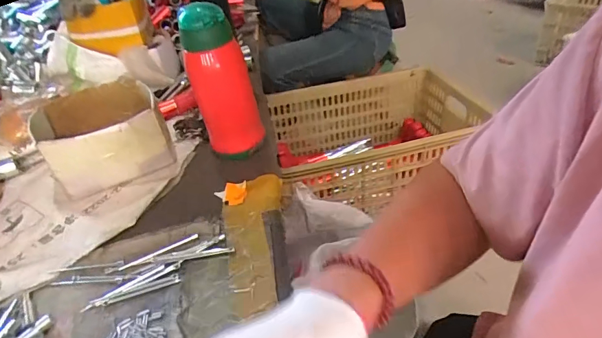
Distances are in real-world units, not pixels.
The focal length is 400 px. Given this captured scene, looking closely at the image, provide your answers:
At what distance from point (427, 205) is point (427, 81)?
49.10 inches

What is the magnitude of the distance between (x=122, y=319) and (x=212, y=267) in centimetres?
9.6

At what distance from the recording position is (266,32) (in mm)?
1718

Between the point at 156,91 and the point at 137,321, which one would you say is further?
the point at 156,91

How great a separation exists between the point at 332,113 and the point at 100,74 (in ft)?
2.94

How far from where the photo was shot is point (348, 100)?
143.3 cm

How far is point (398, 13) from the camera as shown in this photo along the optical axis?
5.458 ft

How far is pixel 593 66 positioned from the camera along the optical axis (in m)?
0.23

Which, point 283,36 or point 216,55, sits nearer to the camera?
point 216,55

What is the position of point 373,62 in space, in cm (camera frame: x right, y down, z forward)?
(31.1, -45.5, 170.8)

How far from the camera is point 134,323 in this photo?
37.7 centimetres

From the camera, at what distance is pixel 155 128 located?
55.8 cm

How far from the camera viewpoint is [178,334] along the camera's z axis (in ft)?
1.20

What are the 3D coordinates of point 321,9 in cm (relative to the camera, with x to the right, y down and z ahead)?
(7.5, -59.4, 148.2)

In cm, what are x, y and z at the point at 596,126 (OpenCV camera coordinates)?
(16.4, -2.4, 22.1)

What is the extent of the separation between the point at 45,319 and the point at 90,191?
7.57 inches

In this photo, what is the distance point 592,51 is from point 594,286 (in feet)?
0.43

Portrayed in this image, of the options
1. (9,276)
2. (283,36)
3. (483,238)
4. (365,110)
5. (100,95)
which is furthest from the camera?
(283,36)

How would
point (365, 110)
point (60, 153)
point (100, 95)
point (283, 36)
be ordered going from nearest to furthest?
point (60, 153) → point (100, 95) → point (365, 110) → point (283, 36)

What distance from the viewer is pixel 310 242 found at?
82.3cm

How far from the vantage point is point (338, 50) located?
145.7 cm

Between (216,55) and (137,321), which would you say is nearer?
(137,321)

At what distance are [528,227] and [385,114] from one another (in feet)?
4.17
